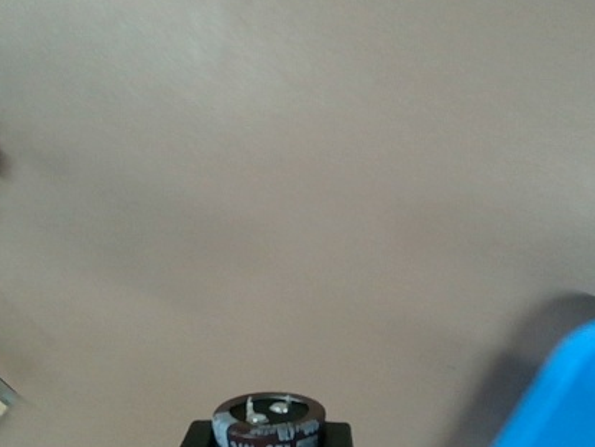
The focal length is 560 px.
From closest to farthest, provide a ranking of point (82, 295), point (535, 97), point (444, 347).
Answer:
point (535, 97) → point (444, 347) → point (82, 295)

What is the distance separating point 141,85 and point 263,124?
3.08 inches

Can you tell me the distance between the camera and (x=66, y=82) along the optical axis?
1.142ft

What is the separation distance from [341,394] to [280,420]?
22.0cm

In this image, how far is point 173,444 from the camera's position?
373mm

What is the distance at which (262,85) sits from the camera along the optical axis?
0.328 metres

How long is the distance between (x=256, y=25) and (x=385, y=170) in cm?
11.0

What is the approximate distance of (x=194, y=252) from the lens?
1.148 feet

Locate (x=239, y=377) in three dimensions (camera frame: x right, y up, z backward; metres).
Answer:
(-0.038, -0.100, -0.357)

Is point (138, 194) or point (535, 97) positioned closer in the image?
point (535, 97)

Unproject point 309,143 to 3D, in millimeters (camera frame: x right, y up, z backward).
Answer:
(7, 46, -328)

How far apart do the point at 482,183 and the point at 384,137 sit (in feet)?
0.199

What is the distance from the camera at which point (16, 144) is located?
36.0 centimetres

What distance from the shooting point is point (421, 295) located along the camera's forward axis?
1.081 feet

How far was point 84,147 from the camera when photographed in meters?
0.352

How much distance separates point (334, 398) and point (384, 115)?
0.579 feet

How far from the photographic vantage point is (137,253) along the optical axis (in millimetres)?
357

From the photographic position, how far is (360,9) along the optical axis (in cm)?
31.3

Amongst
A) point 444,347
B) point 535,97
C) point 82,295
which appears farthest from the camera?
point 82,295

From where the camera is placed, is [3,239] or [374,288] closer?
[374,288]

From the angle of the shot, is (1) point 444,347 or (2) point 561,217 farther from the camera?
(1) point 444,347

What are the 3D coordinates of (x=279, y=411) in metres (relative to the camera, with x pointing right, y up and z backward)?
(-0.005, -0.050, -0.144)

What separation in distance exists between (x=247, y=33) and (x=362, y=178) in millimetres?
106
